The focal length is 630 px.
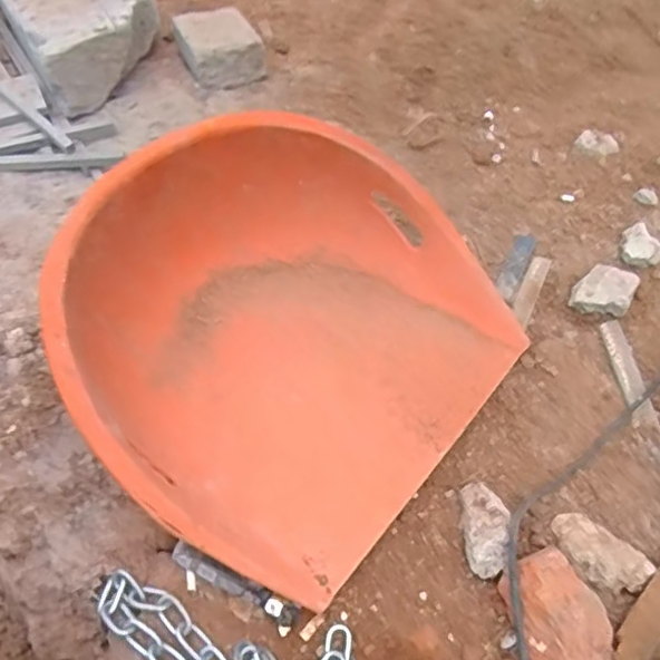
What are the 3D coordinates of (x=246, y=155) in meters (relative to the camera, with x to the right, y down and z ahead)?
(-0.090, -0.190, 0.685)

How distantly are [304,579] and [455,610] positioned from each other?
13.8cm

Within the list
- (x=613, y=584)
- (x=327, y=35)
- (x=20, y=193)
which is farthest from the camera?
(x=327, y=35)

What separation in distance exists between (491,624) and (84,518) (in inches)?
15.00

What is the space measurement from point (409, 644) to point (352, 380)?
0.269m

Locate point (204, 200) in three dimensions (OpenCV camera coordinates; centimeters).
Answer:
(-13.9, -14.4, 69.8)

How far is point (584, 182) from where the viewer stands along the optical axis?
34.93 inches

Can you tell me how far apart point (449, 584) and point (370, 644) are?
0.090 m

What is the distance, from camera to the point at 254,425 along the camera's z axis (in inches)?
26.05

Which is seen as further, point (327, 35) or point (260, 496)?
point (327, 35)

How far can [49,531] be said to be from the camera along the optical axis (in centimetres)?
57.7

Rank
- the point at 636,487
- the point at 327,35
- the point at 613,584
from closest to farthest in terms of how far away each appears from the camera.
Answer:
the point at 613,584 → the point at 636,487 → the point at 327,35

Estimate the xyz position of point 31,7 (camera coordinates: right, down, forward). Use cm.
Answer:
(-43.5, -47.1, 91.9)

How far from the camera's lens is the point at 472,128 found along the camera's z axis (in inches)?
39.00

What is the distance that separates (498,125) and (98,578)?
829 mm

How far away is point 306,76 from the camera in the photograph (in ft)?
3.177

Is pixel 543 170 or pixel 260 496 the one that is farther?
pixel 543 170

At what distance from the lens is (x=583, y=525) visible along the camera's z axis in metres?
0.584

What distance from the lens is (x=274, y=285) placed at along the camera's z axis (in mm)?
762

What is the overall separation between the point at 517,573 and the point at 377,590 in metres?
0.127

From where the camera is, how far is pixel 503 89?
3.357ft

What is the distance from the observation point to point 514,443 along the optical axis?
671 mm

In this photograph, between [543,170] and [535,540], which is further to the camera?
[543,170]
